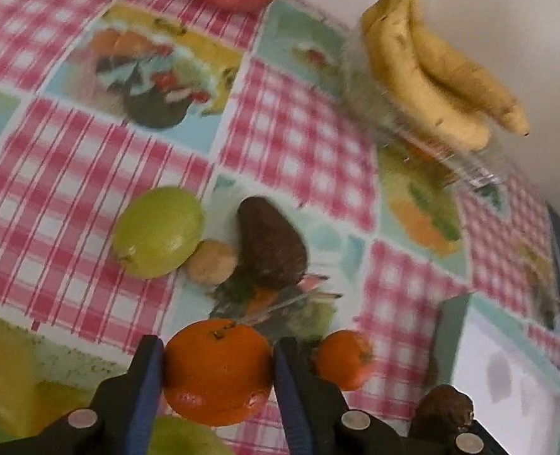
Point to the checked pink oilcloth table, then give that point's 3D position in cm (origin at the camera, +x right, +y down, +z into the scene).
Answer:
(57, 203), at (-11.9, -1.4, 18.4)

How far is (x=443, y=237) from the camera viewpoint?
32.9cm

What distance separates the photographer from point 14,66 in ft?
0.635

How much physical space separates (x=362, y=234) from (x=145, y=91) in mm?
181

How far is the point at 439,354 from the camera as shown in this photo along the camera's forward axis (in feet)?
0.871

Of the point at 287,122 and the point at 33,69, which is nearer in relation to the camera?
the point at 33,69

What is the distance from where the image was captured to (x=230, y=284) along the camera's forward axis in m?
0.220

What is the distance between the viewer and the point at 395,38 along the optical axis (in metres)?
0.266

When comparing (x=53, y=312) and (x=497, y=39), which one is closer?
(x=53, y=312)

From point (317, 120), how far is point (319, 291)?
14.0cm

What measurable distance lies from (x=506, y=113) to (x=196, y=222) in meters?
0.325

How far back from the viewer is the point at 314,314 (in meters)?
0.240

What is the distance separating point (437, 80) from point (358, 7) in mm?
140

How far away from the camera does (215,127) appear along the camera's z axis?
0.251 meters

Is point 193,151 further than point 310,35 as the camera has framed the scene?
No

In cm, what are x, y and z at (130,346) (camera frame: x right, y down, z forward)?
(-7.4, 6.0, 17.8)

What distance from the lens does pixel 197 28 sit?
287 mm

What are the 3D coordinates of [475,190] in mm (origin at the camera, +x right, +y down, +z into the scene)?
(232, -44, 414)

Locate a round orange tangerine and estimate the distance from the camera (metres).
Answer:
[215, 370], 0.103 metres
